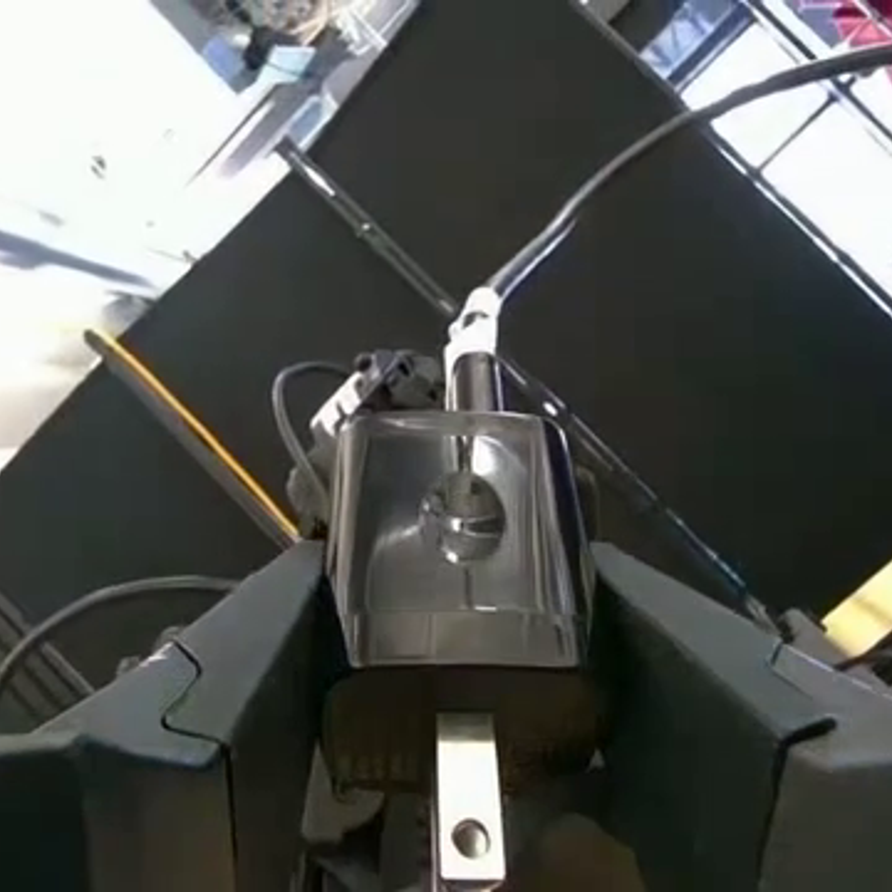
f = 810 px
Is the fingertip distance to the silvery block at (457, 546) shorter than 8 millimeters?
no
